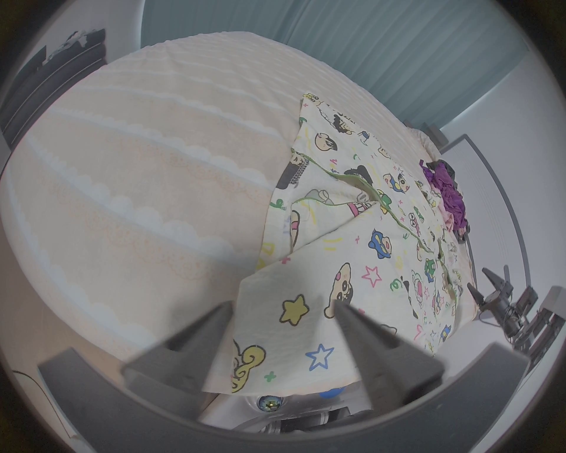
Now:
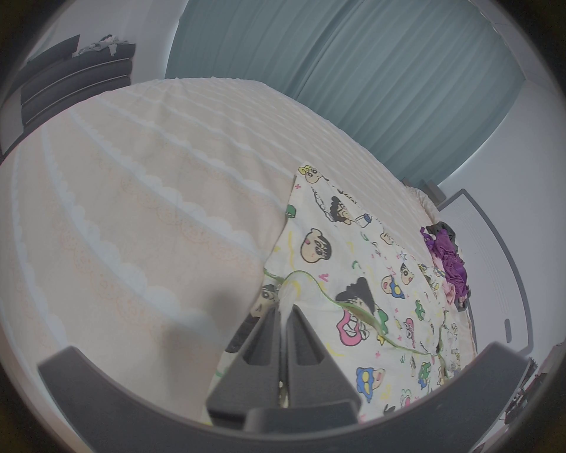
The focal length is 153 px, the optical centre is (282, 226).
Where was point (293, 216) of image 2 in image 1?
[305, 121]
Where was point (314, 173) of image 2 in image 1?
[316, 99]
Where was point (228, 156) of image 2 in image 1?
[245, 87]
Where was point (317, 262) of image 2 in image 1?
[327, 151]
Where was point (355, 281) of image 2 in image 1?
[356, 167]
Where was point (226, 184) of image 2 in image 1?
[251, 103]
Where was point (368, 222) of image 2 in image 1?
[366, 138]
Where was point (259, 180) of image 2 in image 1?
[274, 101]
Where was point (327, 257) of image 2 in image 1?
[335, 149]
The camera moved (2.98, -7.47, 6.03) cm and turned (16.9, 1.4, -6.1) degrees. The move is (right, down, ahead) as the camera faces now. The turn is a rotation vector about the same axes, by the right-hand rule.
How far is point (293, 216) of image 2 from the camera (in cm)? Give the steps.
Same point in image 1: (305, 121)
Lens distortion: too large to triangulate
Depth by eye ≈ 17.9 cm
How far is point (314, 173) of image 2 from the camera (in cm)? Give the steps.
Same point in image 1: (316, 99)
Lens distortion: too large to triangulate
Depth by eye ≈ 26.5 cm
